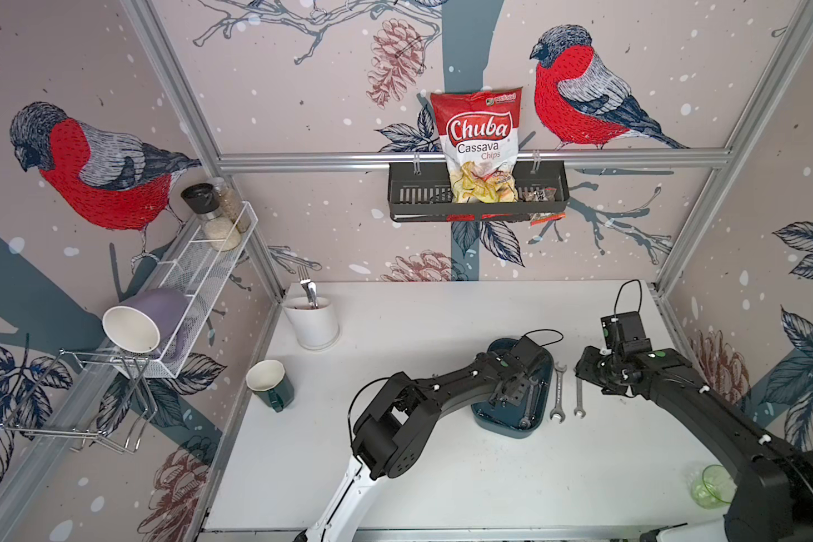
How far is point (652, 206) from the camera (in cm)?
110.6
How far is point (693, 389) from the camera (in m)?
0.554
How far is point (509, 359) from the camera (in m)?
0.798
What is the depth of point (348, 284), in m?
1.247
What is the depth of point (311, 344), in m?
1.093
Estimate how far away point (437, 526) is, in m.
0.825
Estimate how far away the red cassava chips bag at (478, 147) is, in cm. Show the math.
Edges: (440, 150), (517, 144)
Real size ≈ 16.0 cm
Size in the image = √((517 − 440)² + (150 − 144)²) = 77 px
Focal length ≈ 400 px
Depth = focal length × real size / size in the image = 400 × 16.0 / 77 = 83.1 cm
